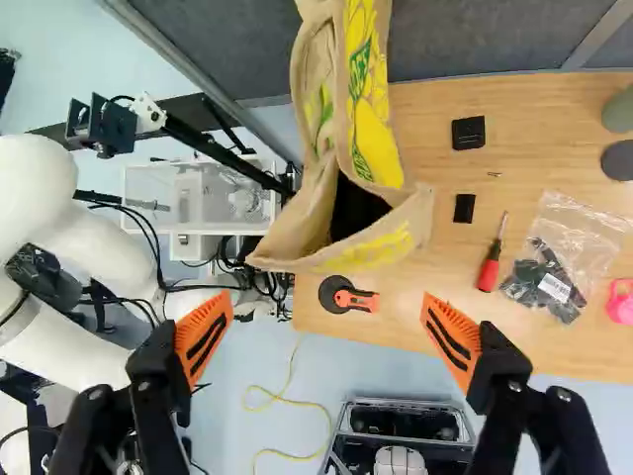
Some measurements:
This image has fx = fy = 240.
From where the picture was taken, the red screwdriver @ x=488, y=272 is about 478 millimetres away.
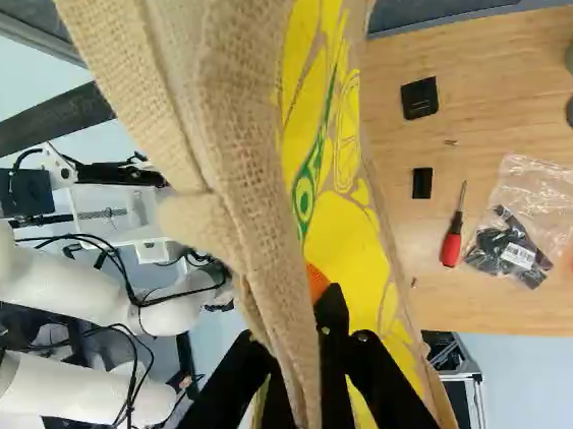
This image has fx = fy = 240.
From where the picture was taken, point x=163, y=342 is about 1713 millimetres away.
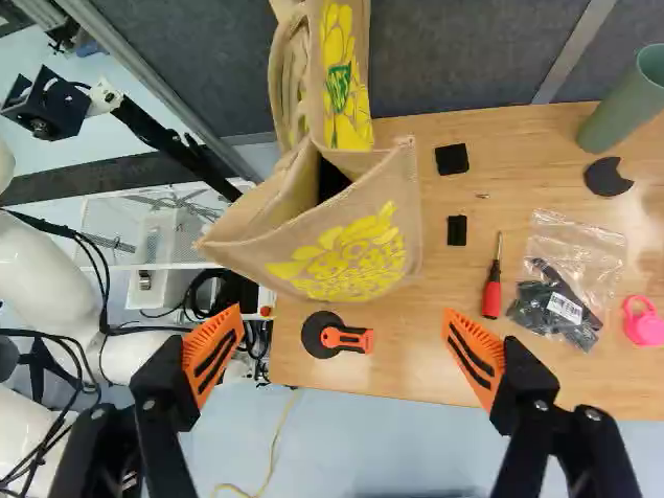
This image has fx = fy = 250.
From where the picture was taken, the tabletop @ x=406, y=312 is about 484 millimetres away.
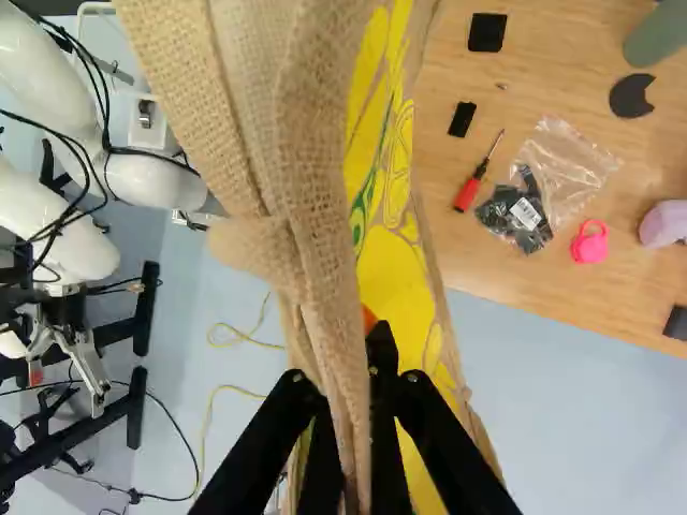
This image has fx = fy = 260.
From where the picture was taken, the red screwdriver @ x=470, y=190 is about 492 millimetres away.
